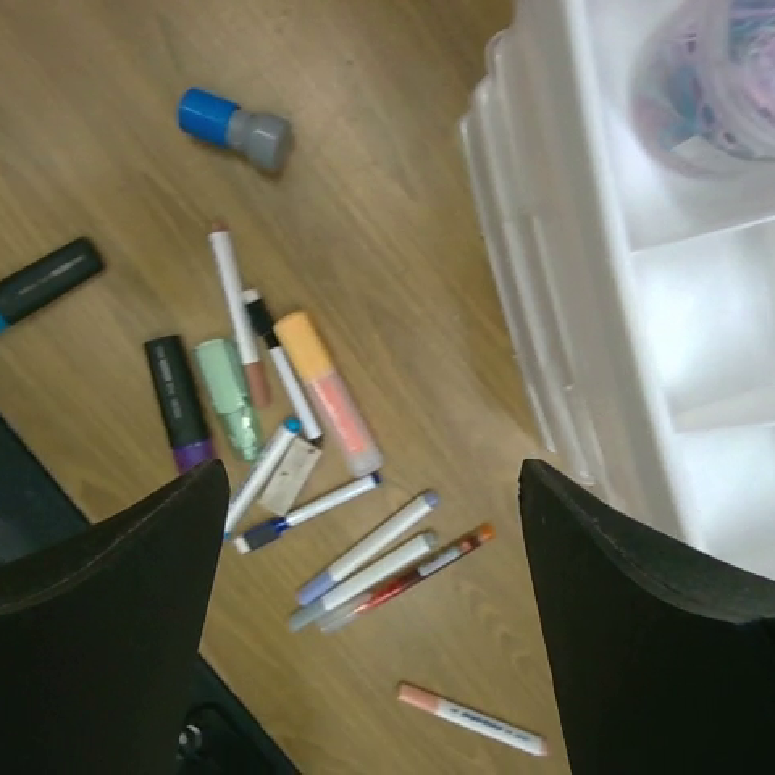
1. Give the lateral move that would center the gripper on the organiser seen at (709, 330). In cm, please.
11.9 cm right
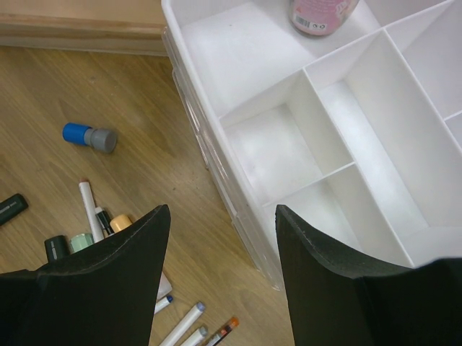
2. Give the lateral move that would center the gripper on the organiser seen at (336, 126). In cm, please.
6.4 cm right
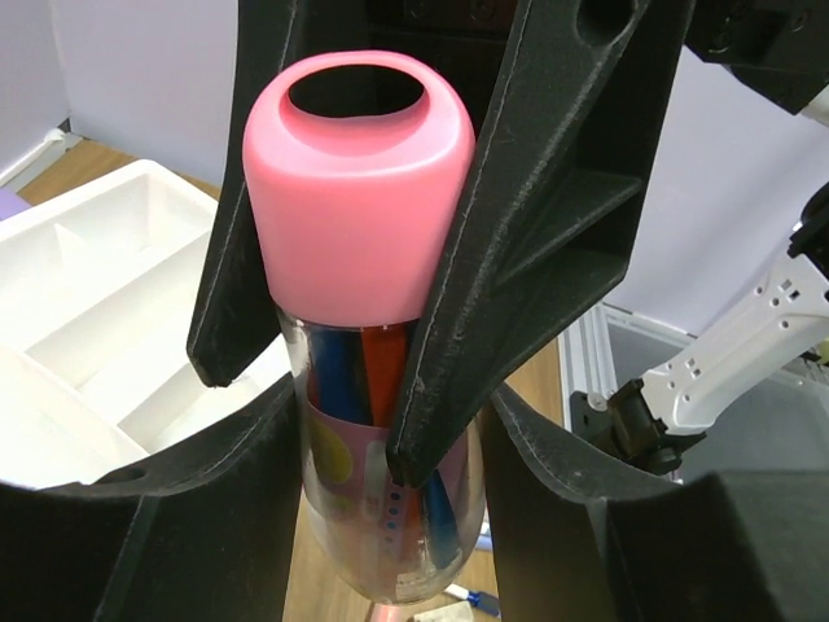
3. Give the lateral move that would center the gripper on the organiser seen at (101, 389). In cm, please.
16.4 cm left
